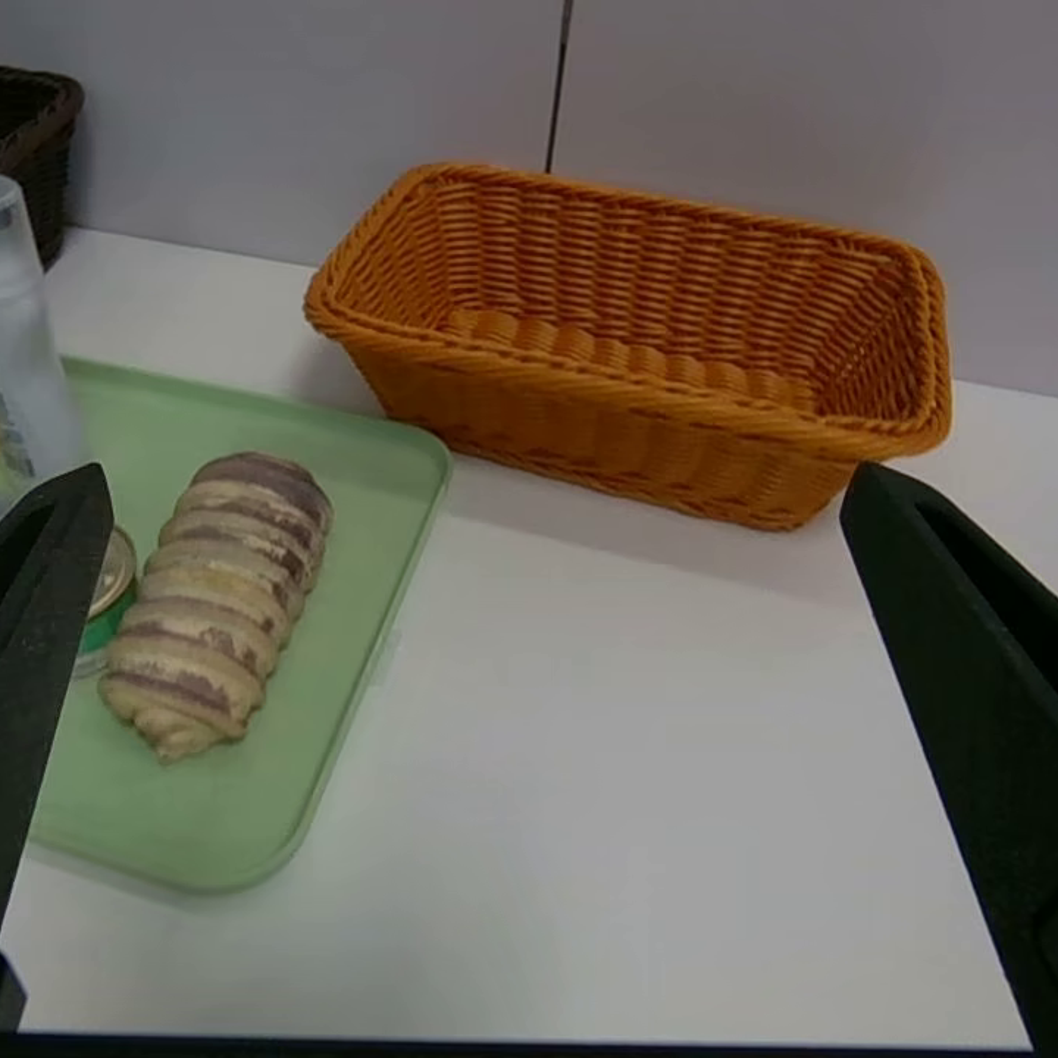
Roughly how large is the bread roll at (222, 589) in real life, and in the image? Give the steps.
True span ≈ 13.6 cm
Edge pixels: (151, 747), (281, 459)
Span in pixels = √((281 - 151)² + (747 - 459)²) = 316 px
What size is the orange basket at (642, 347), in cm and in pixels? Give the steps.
True span ≈ 28.6 cm
Edge pixels: (308, 288), (952, 407)
Span in pixels = √((952 - 308)² + (407 - 288)²) = 655 px
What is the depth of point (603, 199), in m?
0.53
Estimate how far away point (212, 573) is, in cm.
38.0
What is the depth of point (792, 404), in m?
0.53
